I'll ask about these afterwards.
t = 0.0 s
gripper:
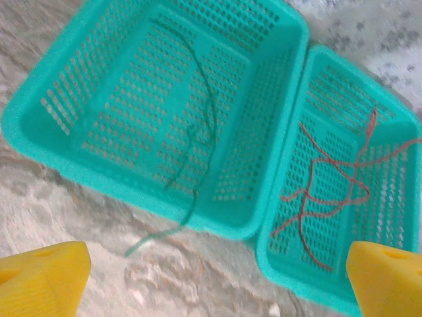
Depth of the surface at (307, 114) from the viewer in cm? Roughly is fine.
Approx. 49 cm
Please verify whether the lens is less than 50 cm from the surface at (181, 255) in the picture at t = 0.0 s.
Yes
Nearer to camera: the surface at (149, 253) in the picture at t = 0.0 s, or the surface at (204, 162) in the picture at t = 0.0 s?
The surface at (149, 253) in the picture at t = 0.0 s
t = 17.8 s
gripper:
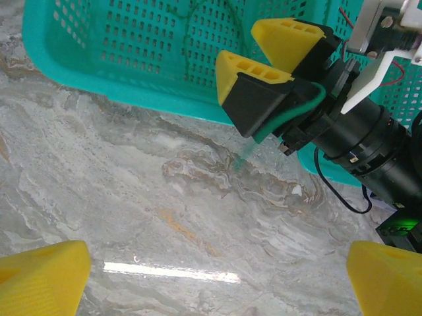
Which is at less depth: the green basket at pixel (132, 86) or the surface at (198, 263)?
The green basket at pixel (132, 86)
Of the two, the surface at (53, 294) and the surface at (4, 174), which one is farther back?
The surface at (4, 174)
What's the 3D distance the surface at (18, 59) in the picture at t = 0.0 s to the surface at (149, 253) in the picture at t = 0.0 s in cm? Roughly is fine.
Approx. 30 cm
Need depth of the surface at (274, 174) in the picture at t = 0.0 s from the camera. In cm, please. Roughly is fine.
Approx. 31 cm
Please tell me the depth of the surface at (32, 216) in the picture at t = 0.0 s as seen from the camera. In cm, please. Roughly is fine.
Approx. 29 cm
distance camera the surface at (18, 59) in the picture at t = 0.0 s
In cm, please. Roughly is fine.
Approx. 32 cm
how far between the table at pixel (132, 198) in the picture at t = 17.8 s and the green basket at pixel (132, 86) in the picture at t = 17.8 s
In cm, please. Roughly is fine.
Approx. 16 cm
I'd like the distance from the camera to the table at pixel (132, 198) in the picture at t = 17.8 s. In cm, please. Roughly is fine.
Approx. 33 cm
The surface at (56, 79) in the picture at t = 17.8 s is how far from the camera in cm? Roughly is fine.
Approx. 20 cm
